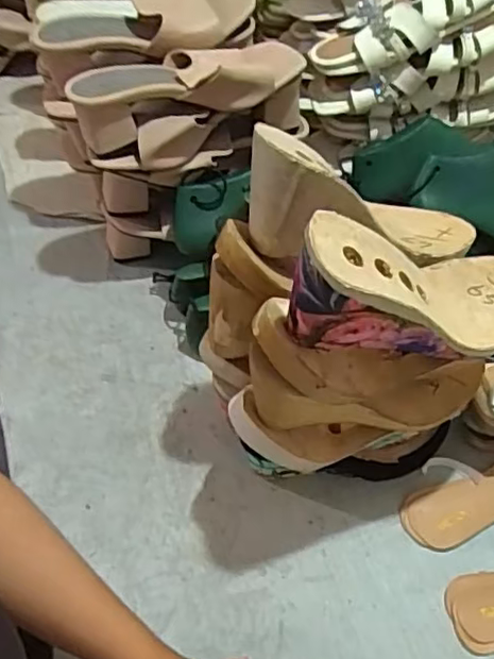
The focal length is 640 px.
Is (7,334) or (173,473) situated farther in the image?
(7,334)

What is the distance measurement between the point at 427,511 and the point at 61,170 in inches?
25.37

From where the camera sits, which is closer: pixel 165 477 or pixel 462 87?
pixel 165 477

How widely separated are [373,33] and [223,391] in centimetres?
41.3

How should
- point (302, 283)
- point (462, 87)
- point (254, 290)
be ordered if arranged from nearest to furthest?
point (302, 283)
point (254, 290)
point (462, 87)

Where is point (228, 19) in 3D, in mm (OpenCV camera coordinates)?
(-17, -324, 705)

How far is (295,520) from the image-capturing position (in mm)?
624

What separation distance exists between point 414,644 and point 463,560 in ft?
0.310

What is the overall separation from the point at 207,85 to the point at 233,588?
1.588 feet

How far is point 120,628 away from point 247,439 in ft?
0.598

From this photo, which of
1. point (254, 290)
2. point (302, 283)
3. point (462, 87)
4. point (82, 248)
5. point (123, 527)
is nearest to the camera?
point (302, 283)

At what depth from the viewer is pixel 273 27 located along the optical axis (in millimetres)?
901

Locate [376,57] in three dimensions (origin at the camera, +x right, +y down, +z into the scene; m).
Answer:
(0.143, -0.293, 0.713)

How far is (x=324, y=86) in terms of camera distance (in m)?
0.755

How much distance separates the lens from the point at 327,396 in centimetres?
47.2

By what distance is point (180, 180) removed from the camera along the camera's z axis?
0.697 meters

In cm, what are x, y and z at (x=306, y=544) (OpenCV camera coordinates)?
(5.9, 21.0, 60.8)

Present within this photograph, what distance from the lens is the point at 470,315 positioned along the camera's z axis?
499 mm

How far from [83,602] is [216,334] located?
0.235 metres

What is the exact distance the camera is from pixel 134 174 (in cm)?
68.4

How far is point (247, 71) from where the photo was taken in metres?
0.658

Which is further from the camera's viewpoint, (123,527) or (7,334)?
(7,334)

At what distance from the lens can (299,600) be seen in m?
0.576
